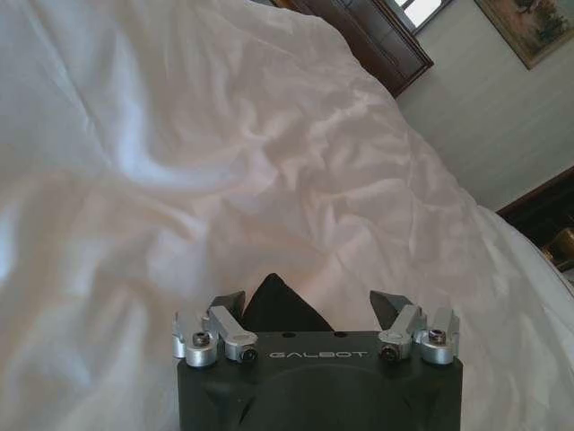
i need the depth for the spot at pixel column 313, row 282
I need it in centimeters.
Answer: ~27.6 centimeters
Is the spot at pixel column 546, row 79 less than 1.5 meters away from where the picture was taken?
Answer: no
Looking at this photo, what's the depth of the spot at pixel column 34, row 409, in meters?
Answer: ~0.123 meters
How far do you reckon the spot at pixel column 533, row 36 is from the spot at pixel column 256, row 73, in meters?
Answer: ~3.366 meters
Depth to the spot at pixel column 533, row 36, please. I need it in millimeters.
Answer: ~2823 millimeters
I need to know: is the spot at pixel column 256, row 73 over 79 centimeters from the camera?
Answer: no
